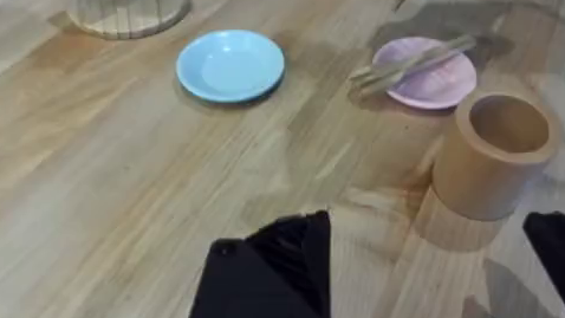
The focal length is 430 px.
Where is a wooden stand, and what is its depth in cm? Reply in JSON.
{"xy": [128, 1], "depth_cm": 36.4}
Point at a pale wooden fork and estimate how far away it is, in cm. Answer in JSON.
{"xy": [411, 60], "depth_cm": 32.4}
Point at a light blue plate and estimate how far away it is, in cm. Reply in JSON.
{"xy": [231, 64], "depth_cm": 33.3}
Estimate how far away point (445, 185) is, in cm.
26.7
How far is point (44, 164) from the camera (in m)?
0.274
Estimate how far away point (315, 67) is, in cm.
34.1
